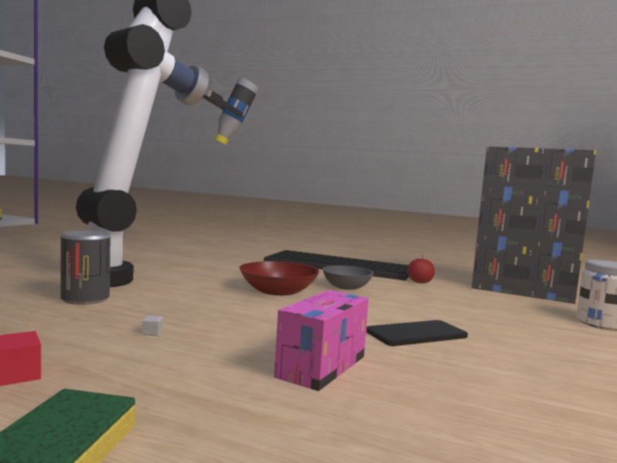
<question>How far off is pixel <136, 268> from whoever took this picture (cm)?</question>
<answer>Around 106.0 cm.</answer>
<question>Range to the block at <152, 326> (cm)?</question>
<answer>Estimated at 65.6 cm.</answer>
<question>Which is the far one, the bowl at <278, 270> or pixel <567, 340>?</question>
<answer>The bowl at <278, 270> is further away.</answer>
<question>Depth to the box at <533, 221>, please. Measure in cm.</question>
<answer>That's 101.9 cm.</answer>
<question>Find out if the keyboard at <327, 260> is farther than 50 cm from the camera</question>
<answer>Yes</answer>
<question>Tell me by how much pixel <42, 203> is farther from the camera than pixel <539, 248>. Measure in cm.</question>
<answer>I'd say 133.5 cm.</answer>
